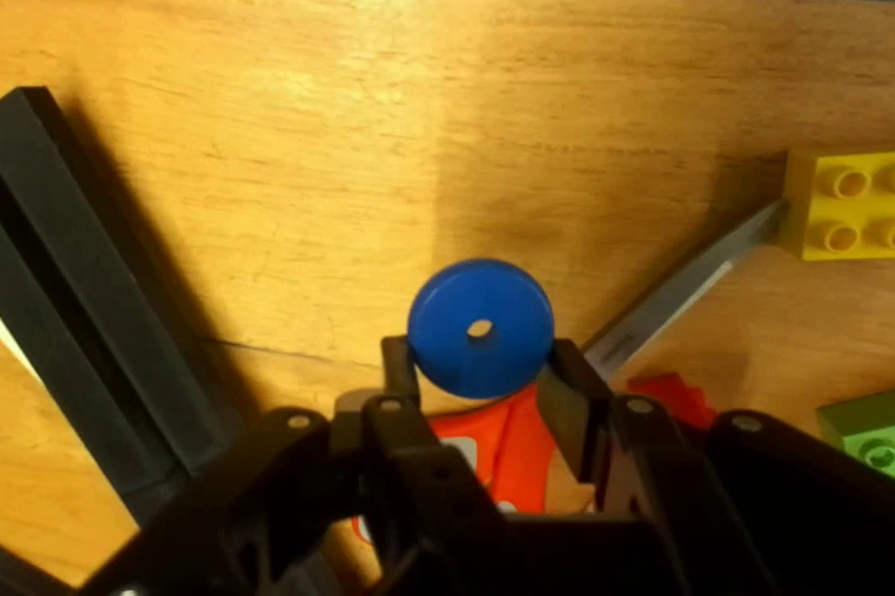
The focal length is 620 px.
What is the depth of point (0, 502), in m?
0.323
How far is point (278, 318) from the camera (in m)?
0.255
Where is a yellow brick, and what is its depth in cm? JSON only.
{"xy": [845, 181], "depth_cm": 18.1}
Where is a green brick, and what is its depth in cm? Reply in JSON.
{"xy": [863, 420], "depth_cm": 21.1}
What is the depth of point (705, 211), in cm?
20.8
